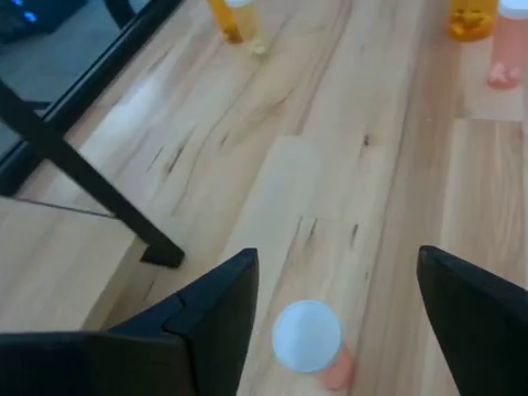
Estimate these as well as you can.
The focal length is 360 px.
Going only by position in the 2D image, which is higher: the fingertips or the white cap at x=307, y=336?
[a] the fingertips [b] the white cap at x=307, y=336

a

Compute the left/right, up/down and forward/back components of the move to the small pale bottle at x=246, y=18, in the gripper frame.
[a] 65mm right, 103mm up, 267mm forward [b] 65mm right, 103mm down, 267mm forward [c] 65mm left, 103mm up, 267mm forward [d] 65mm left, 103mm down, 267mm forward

c

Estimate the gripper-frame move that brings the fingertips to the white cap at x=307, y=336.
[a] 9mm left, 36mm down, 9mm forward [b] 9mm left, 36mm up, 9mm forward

a

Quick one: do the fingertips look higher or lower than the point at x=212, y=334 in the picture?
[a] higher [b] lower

a

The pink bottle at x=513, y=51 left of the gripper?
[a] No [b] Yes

a

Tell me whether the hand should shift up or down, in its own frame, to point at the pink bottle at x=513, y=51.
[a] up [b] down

a

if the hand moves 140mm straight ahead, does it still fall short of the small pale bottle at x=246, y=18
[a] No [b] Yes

b

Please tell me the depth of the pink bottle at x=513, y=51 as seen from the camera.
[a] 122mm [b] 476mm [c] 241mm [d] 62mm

c

